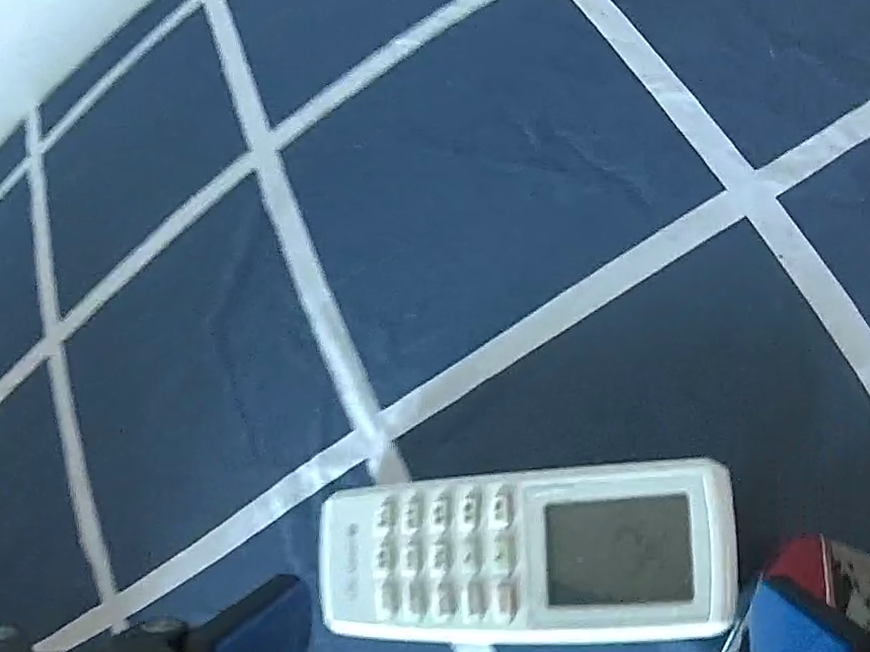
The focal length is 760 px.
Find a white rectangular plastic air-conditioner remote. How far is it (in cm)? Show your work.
Pixel: (601, 554)
Opposite edges: (522, 473), (532, 643)
Size in the image = √((532 - 522)² + (643 - 473)²) = 170 px
True size ≈ 5.1 cm
Depth = focal length × true size / size in the image = 760 × 5.1 / 170 = 22.8 cm
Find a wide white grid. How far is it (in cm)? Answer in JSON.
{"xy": [753, 193], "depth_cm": 24.4}
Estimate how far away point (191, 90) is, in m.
0.35
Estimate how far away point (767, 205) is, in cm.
24.2
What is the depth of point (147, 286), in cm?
32.8
